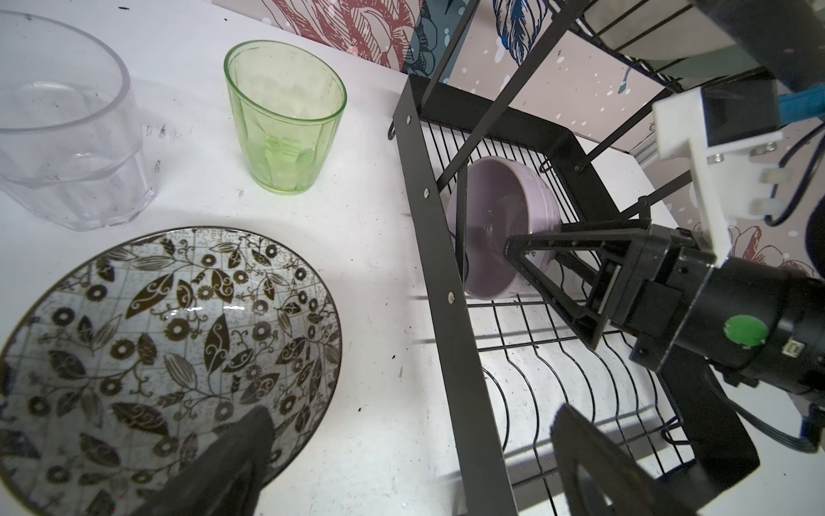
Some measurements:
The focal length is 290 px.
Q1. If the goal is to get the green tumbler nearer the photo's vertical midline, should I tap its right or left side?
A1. Left.

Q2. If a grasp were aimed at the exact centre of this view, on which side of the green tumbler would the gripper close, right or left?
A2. Right.

